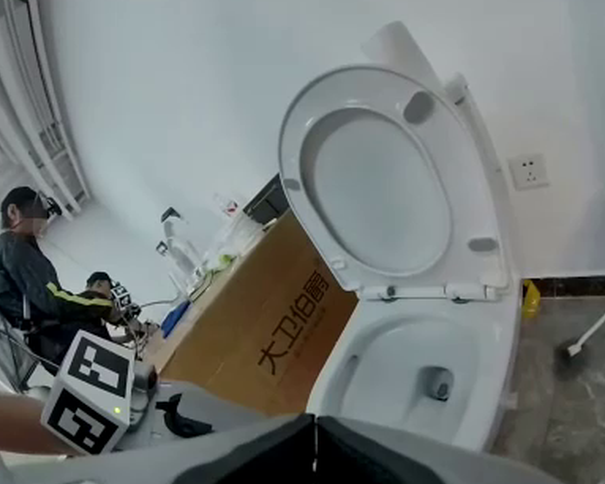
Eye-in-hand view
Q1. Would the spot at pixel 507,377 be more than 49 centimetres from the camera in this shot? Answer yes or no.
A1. No

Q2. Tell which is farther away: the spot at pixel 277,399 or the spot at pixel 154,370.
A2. The spot at pixel 277,399

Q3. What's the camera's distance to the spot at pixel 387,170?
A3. 35.2 centimetres

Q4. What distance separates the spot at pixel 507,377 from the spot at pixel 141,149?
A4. 191.0 centimetres

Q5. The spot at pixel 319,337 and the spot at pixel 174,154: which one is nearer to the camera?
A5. The spot at pixel 319,337

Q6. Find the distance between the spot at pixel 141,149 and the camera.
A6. 137.2 centimetres

